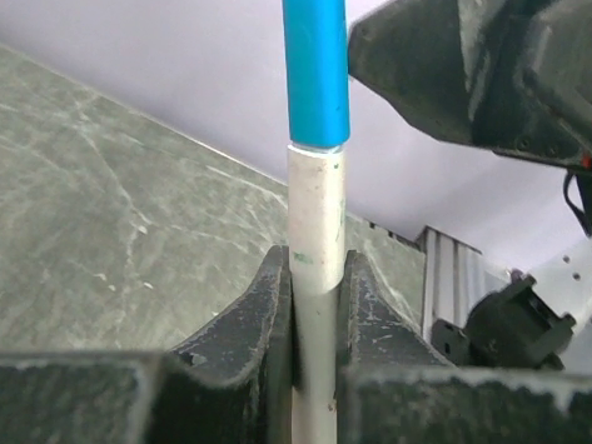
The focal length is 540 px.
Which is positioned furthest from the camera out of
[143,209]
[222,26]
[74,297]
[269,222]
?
[222,26]

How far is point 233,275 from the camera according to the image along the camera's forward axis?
0.564 meters

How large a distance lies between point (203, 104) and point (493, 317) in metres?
0.491

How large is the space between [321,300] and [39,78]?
704 mm

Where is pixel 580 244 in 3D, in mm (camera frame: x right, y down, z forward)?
(246, 20, 445)

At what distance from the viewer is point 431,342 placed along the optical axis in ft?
1.936

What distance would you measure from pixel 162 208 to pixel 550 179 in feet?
1.635

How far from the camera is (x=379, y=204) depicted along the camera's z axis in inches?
30.68

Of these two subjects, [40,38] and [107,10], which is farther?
[40,38]

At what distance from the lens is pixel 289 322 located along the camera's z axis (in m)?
0.097

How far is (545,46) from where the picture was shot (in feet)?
0.318

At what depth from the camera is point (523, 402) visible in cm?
3.2

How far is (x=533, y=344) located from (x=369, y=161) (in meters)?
0.373

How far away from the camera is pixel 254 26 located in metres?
0.688

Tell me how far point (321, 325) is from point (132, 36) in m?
0.730

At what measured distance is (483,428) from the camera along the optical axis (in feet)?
0.104

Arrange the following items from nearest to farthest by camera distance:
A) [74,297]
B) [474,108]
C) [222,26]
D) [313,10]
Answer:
[313,10] < [474,108] < [74,297] < [222,26]

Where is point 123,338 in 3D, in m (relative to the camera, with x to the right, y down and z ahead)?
(-0.140, 0.095, 0.463)

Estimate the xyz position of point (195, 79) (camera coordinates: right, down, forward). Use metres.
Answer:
(-0.134, -0.195, 0.746)

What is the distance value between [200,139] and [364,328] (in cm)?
72.7

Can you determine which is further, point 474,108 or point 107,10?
point 107,10

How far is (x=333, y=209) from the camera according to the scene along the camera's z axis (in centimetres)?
11.0

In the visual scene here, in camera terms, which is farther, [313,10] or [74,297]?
[74,297]
